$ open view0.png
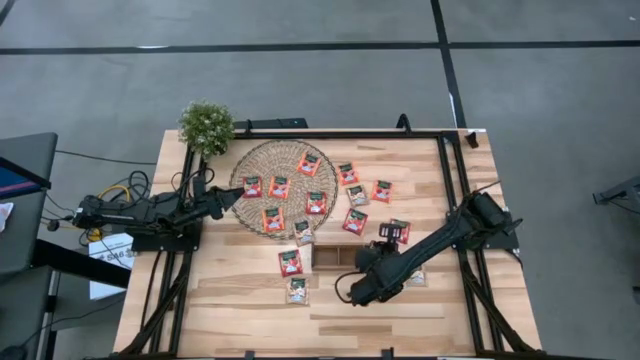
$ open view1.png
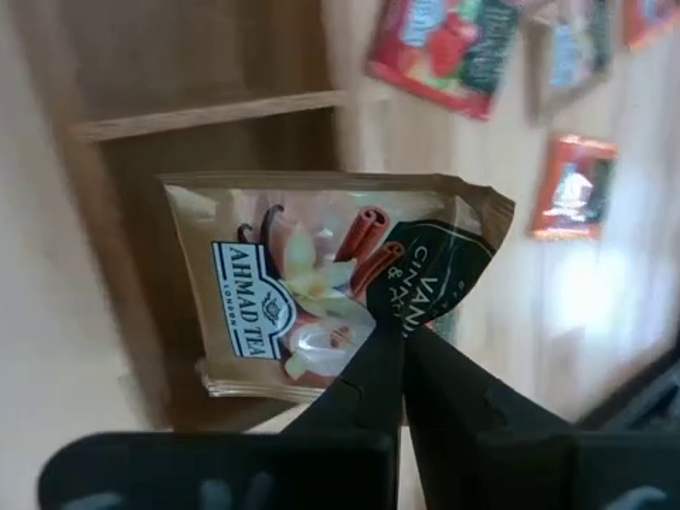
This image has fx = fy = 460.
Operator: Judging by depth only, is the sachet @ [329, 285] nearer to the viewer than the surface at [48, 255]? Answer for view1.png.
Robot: yes
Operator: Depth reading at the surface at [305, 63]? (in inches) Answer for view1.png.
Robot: 7 inches
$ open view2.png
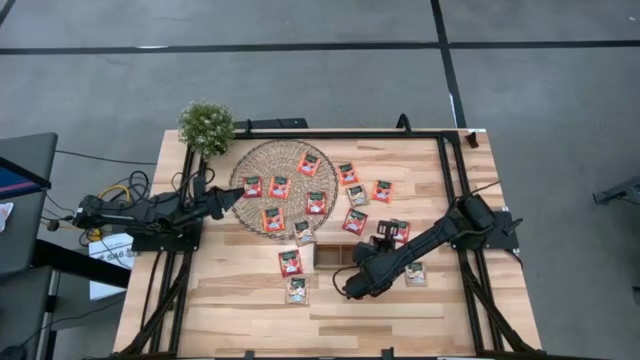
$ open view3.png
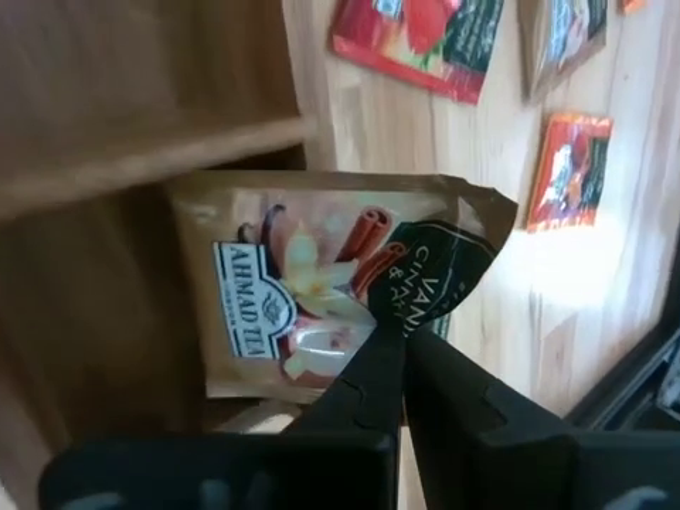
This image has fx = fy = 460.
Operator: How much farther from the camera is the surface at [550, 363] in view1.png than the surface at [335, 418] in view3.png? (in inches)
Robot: 11 inches
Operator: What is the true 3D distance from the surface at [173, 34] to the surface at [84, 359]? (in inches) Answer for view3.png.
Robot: 3 inches
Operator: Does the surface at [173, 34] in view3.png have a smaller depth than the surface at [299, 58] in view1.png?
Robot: yes
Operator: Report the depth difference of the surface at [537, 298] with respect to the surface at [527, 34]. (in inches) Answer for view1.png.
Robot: 3 inches
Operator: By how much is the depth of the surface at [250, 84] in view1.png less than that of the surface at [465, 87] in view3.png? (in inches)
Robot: 1 inch
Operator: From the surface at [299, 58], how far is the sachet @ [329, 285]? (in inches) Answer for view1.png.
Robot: 4 inches
